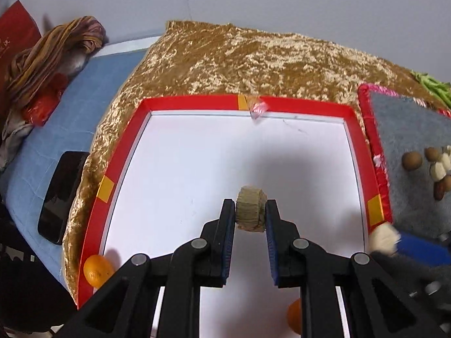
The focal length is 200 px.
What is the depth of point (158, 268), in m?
0.07
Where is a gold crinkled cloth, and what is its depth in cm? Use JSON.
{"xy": [196, 58], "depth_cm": 29.6}
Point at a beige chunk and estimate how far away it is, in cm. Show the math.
Location: (251, 201)
Opposite edges: (249, 231), (252, 186)
Apparent span = sqrt((252 - 249)^2 + (231 - 186)^2) = 45 px
True span ≈ 2.6 cm
Distance = focal length * true span / apparent span = 200 * 2.6 / 45 = 11.6 cm
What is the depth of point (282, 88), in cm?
25.5
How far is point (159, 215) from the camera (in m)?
0.17
